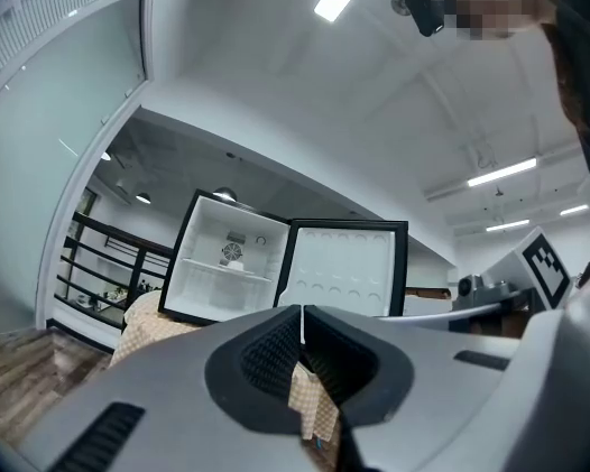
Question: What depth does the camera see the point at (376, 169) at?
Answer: around 267.0 cm

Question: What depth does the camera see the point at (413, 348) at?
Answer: around 5.2 cm

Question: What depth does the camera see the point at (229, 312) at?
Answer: around 64.9 cm

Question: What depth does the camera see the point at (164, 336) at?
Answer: around 37.4 cm

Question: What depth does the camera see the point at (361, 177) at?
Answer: around 248.5 cm

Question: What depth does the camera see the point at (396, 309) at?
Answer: around 41.4 cm

